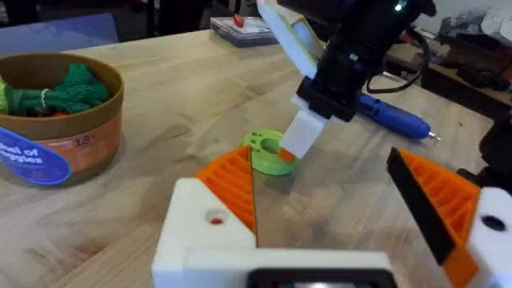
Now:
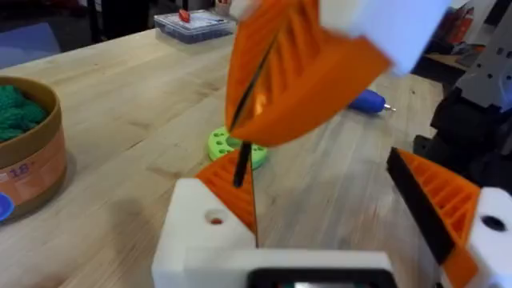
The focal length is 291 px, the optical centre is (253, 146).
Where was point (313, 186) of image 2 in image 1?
[345, 201]
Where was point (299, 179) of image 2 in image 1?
[332, 193]
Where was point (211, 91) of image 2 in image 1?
[255, 95]
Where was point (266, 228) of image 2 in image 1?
[292, 236]
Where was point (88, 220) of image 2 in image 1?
[131, 197]
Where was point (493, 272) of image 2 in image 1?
on the gripper
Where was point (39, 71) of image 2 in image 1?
[103, 56]
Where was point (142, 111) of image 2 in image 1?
[190, 105]
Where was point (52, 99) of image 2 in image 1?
[118, 81]
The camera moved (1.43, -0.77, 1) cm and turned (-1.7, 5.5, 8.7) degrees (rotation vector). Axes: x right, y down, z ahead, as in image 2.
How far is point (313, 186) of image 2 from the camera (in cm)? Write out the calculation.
In image 1: (345, 201)
Lens distortion: small
Without the rotation = (345, 201) rotated by (1.7, -5.5, -8.7) degrees = (321, 179)
Shift in x = 321 - 313 = 8 px, too small to triangulate
Depth: about 41.4 cm
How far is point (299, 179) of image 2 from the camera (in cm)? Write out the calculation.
In image 1: (332, 193)
Lens distortion: small
Without the rotation = (332, 193) rotated by (1.7, -5.5, -8.7) degrees = (308, 173)
Shift in x = 308 - 299 = 9 px, too small to triangulate
Depth: about 42.0 cm
